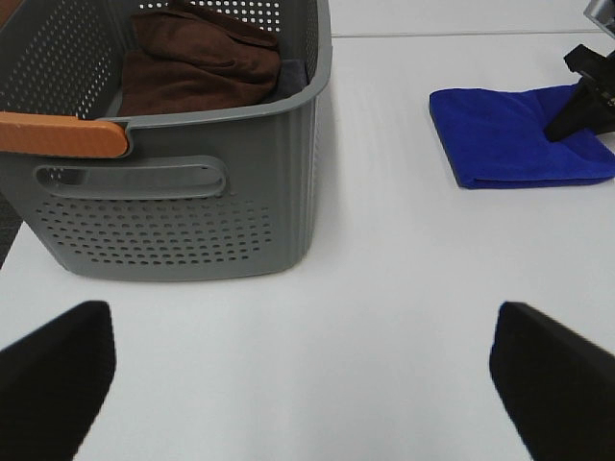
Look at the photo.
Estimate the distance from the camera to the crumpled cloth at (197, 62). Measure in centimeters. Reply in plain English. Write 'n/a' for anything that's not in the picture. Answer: Measured from the camera, the crumpled cloth at (197, 62) is 49.3cm away.
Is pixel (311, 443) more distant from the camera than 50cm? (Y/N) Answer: N.
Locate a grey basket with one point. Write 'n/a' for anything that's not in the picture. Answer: (193, 221)
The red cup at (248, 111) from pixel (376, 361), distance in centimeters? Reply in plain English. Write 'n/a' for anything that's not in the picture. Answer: n/a
